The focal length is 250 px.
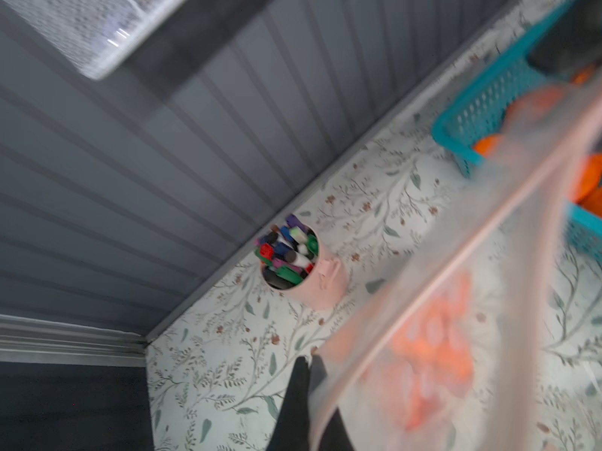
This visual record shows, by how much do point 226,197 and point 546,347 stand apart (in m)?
0.49

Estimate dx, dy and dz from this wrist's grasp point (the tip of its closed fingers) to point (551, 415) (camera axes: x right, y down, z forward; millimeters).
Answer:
(250, 129, 153)

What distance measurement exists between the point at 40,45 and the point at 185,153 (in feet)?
0.56

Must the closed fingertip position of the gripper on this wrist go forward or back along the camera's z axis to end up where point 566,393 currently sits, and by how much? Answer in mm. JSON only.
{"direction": "forward", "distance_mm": 155}

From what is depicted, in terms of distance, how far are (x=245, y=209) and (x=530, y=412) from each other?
1.578 ft

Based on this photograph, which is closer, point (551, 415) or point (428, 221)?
point (551, 415)

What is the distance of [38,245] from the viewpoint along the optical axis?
14.56 inches

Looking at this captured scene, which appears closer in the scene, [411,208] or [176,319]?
[411,208]

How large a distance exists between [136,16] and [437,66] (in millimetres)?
559

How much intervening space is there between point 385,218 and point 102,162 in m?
0.42

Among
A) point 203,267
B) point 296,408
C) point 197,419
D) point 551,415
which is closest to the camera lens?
point 296,408

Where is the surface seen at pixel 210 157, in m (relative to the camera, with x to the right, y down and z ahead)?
(-0.146, -0.104, 0.415)

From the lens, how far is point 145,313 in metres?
0.54

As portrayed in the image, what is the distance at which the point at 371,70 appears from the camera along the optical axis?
462 millimetres

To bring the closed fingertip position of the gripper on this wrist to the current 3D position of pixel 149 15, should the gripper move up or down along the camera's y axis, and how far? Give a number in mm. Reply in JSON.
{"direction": "up", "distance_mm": 198}

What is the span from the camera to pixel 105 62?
0.20 m

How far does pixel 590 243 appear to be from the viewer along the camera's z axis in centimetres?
25.6

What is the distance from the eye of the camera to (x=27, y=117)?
28.9cm

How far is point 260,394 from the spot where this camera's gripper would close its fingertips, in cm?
36.1

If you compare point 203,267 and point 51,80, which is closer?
point 51,80

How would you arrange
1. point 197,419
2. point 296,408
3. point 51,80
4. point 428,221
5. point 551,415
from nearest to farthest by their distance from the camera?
1. point 296,408
2. point 551,415
3. point 51,80
4. point 428,221
5. point 197,419

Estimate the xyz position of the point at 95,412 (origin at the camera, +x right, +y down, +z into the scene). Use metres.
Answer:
(-0.354, 0.303, 0.446)

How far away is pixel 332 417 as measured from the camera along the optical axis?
6.6 cm

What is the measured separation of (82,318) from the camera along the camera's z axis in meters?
0.48

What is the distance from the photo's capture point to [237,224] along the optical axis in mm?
527

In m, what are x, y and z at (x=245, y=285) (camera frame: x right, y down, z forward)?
(-0.108, 0.110, 0.495)

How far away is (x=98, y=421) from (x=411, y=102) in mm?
797
